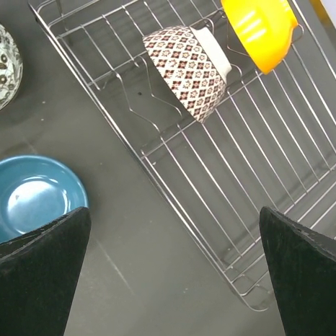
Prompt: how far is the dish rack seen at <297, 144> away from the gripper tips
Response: 0.377 m

